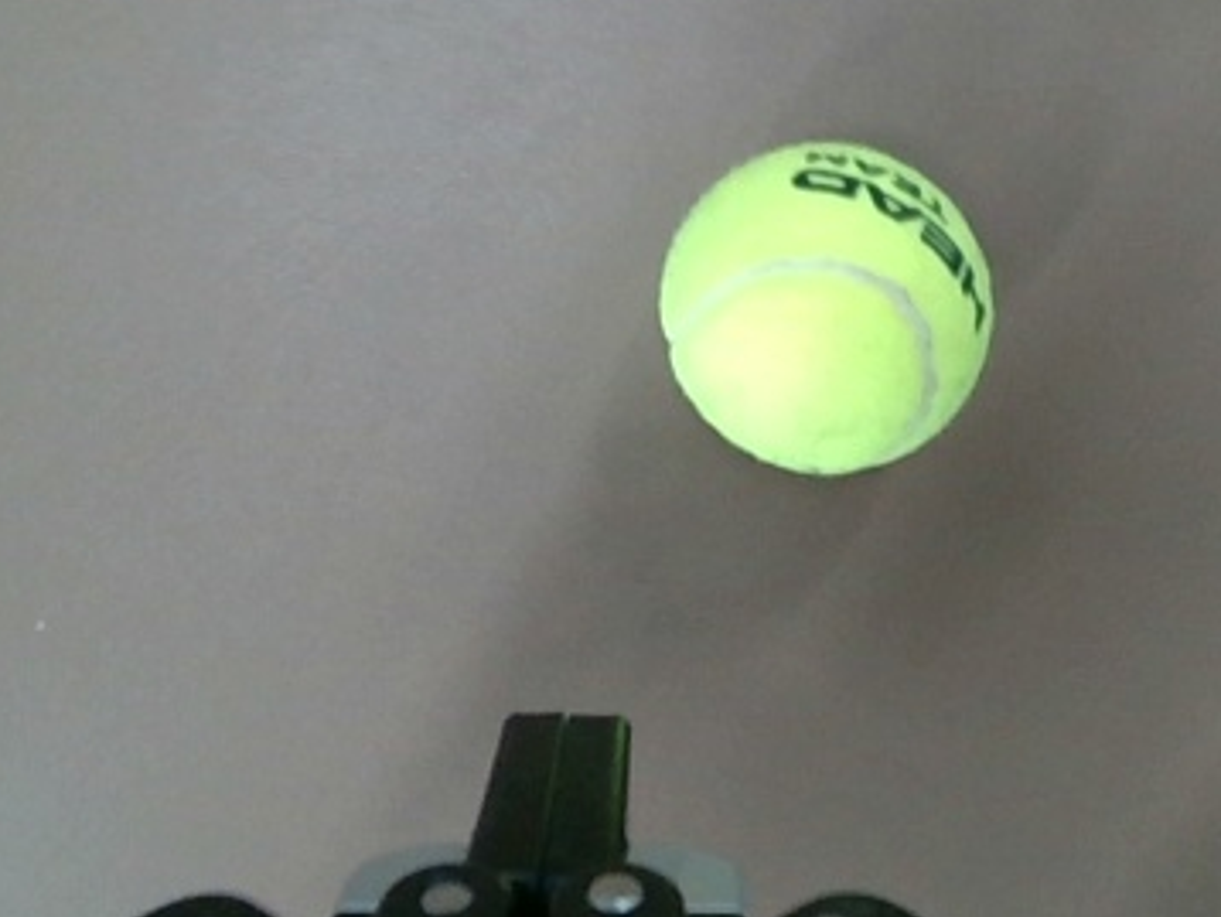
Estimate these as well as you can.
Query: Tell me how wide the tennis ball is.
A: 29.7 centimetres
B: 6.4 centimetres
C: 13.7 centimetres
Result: B
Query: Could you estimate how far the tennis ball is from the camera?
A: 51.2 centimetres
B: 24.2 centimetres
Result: B
